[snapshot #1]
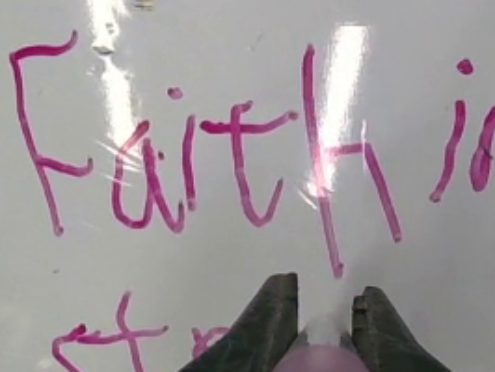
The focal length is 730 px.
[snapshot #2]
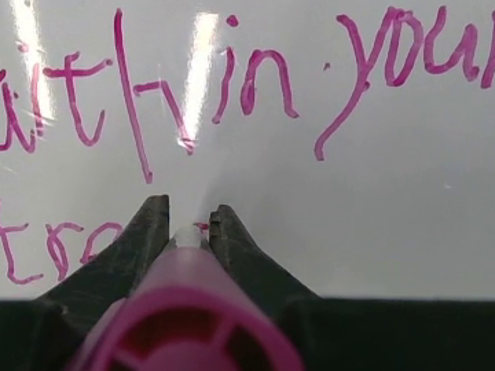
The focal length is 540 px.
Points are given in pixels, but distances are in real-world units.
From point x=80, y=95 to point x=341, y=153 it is 0.090 metres.
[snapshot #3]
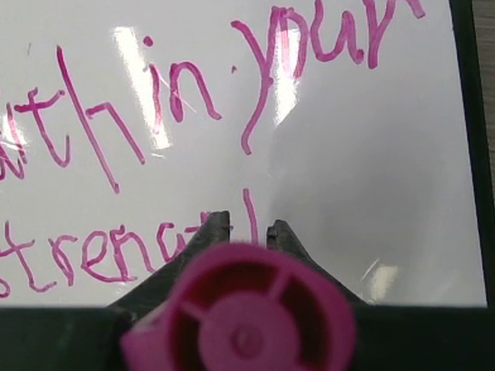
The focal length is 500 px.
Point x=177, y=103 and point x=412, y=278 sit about 0.106 metres from each other.
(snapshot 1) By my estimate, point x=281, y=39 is 0.178 metres from the camera.
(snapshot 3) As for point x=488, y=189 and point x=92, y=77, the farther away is point x=92, y=77.
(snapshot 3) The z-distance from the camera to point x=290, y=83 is 0.162 metres.
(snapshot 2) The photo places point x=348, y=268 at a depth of 0.192 metres.
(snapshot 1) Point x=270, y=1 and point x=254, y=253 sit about 0.067 metres from each other.
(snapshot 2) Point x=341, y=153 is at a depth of 0.176 metres.
